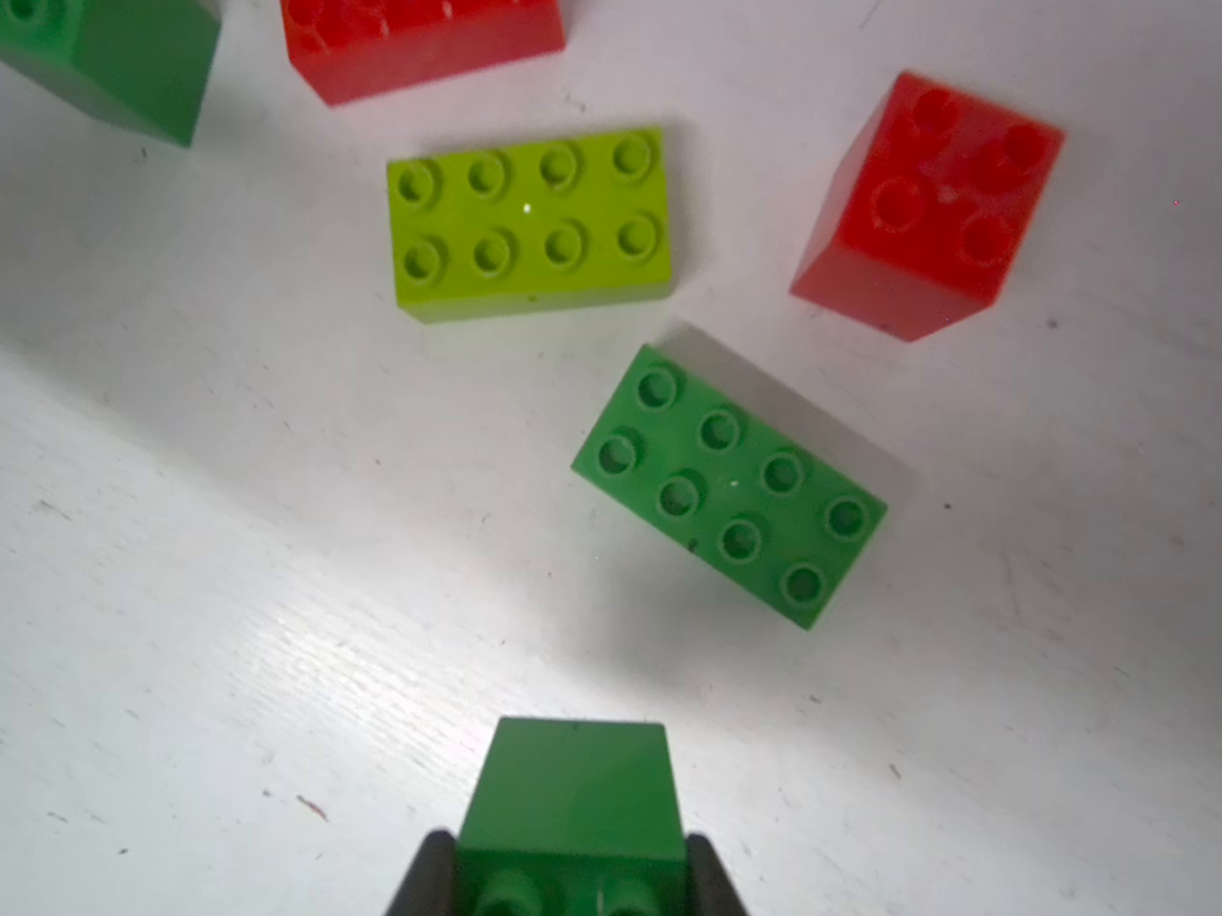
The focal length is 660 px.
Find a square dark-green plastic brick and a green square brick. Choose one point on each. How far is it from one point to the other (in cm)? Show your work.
Square dark-green plastic brick: pixel (568, 850), depth ≈ 8.1 cm
Green square brick: pixel (535, 227), depth ≈ 14.9 cm
Offset in the image plane ≈ 9.8 cm
Depth offset = 14.9 − 8.1 = 6.8 cm
Distance = √(offset in the image plane² + depth offset²) = √(9.8² + 6.8²) = 11.9 cm
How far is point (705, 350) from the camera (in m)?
0.165
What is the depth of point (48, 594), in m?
0.186
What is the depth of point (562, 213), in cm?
14.8
